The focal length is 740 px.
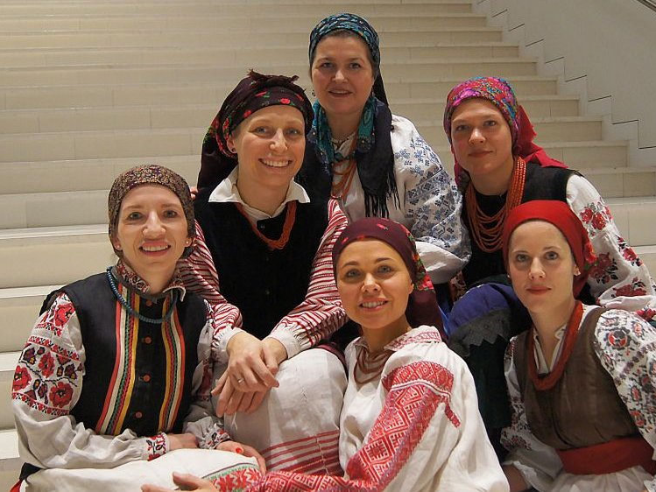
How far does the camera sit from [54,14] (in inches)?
232

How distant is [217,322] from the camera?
5.99 feet

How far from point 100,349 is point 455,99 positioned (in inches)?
47.3

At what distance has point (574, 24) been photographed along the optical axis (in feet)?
17.2

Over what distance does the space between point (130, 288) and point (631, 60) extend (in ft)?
12.7

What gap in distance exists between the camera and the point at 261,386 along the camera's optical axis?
5.47 feet

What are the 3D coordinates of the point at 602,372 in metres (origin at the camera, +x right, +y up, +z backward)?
(0.62, -0.29, -1.64)

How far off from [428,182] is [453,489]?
106 cm

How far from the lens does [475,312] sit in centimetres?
188

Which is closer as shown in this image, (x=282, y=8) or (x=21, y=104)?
(x=21, y=104)

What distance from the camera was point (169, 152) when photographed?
4059 mm

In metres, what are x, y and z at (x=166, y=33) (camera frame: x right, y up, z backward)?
(-1.22, 1.62, -5.69)

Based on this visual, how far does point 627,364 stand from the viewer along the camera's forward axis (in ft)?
5.21

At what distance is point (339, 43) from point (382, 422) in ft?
4.10

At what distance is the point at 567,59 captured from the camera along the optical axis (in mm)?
5294

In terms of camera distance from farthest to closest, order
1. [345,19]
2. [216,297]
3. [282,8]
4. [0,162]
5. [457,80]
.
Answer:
[282,8], [457,80], [0,162], [345,19], [216,297]

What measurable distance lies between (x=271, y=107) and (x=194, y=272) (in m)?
0.47

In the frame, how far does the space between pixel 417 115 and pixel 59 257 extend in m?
2.56

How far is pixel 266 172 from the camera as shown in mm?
1923

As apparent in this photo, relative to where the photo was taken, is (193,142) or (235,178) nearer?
(235,178)

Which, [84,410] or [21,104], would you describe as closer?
[84,410]

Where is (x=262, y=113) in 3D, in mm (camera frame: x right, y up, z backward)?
(-170, 345, -1928)

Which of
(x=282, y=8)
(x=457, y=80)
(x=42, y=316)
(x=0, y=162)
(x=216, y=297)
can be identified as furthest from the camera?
(x=282, y=8)
